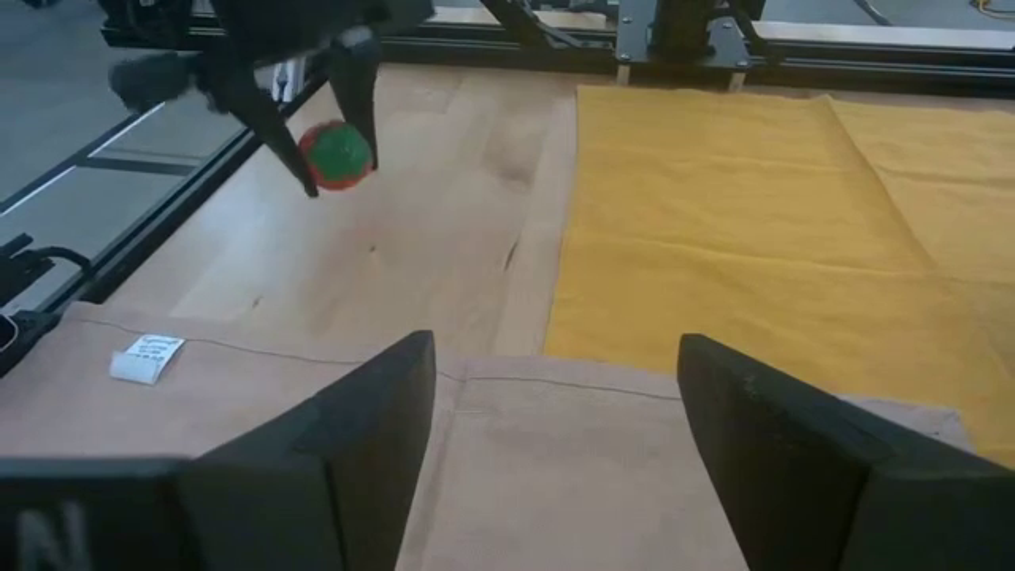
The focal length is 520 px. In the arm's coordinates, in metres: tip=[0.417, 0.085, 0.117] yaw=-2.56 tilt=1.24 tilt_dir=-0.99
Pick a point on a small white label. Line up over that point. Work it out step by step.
Small white label: pixel (138, 364)
Going straight down, the gripper lands: below the picture
Gap right in the picture: about -0.198 m
Gap up in the picture: about 0.101 m
Picture right, in the arm's axes = (cos(yaw), sin(yaw)) = (cos(-2.56), sin(-2.56)) = (-0.836, -0.549)
Picture up, in the arm's axes = (-sin(yaw), cos(yaw)) = (0.549, -0.836)
Move = gap right * picture right + gap up * picture up = -0.198 * (-0.836, -0.549) + 0.101 * (0.549, -0.836) = (0.221, 0.024) m
New position = tip + move = (0.417, 0.085) + (0.221, 0.024) = (0.638, 0.109) m
Distance to move = sqrt(0.221^2 + 0.024^2) = 0.222 m
Lined up before moving (within 0.02 m)? 0.222 >= 0.02, so no
